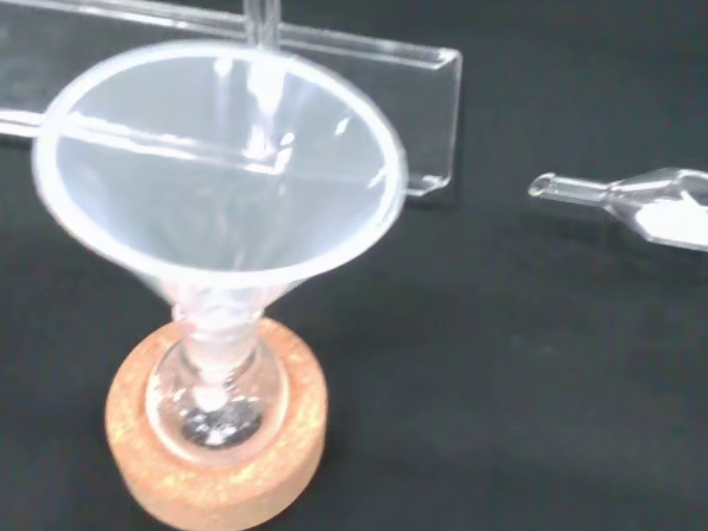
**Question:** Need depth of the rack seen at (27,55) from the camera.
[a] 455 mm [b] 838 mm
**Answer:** a

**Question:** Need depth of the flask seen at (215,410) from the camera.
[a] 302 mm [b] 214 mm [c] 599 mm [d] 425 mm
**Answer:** a

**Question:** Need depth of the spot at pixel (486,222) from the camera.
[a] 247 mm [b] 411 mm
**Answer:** b

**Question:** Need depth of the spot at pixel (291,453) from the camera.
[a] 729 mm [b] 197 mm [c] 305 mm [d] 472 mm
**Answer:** c

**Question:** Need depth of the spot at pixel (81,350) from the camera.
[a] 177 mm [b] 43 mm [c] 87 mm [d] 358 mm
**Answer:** d

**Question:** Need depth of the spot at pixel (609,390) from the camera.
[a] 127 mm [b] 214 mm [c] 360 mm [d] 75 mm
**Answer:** c

